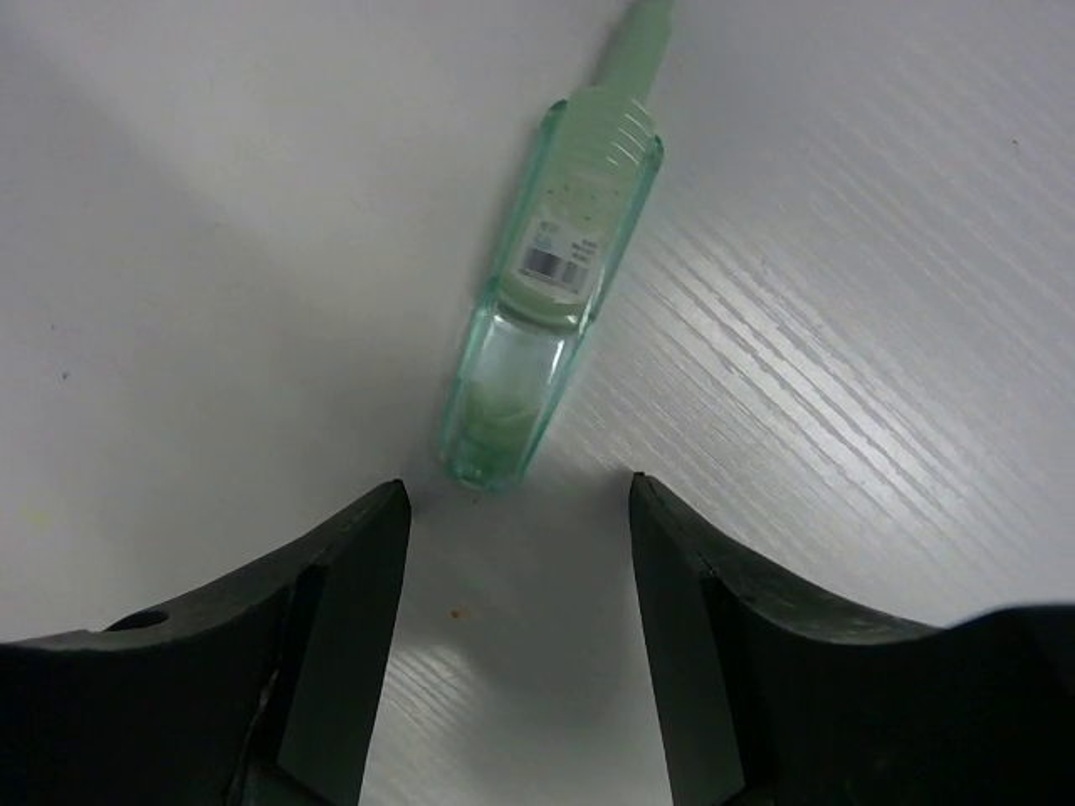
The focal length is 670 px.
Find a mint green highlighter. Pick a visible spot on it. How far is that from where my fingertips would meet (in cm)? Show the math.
Where the fingertips would meet: pixel (517, 493), depth ~ 14.9 cm
Mint green highlighter: pixel (598, 151), depth ~ 14.0 cm
Ahead = object depth - fingertip depth = 14.0 - 14.9 = -0.9 cm
Right of the fingertips ~ 1.7 cm
Down from the fingertips ~ -7.3 cm
Total distance = sqrt(ahead**2 + right**2 + down**2) = sqrt((-0.9)**2 + 1.7**2 + (-7.3)**2) = 7.5 cm
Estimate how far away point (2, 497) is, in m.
0.15
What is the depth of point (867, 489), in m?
0.15
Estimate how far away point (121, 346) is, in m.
0.15
